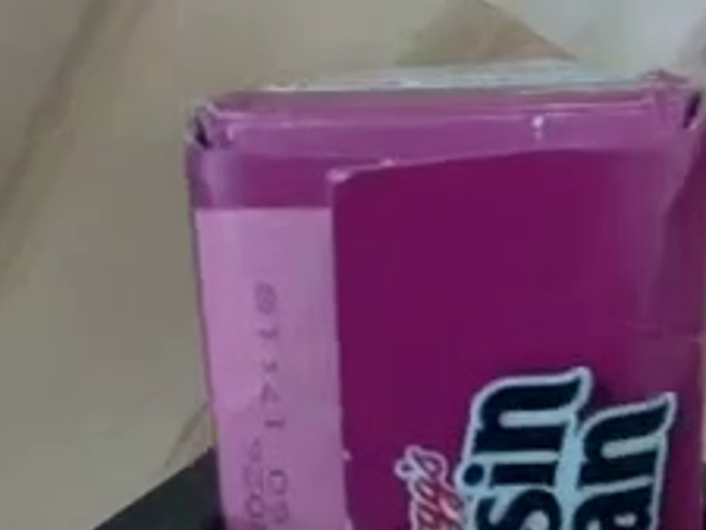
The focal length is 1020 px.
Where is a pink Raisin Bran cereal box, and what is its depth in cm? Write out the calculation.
Position in the image: (453, 214)
Opposite edges: (221, 467), (701, 467)
Span in pixels = 701 − 221 = 480 px
Real span ≈ 3.9 cm
Distance from the camera = focal length × real span ÷ span in pixels = 1020 × 3.9 ÷ 480 = 8.3 cm
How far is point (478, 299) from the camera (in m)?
0.077
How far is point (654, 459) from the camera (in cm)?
8.1
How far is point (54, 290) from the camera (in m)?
0.207
